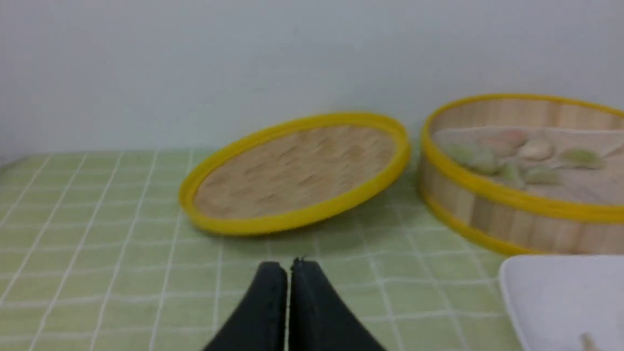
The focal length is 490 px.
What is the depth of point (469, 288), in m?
0.424
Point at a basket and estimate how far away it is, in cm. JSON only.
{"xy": [303, 170], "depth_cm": 56.9}
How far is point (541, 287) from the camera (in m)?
0.409
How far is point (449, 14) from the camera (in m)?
0.586
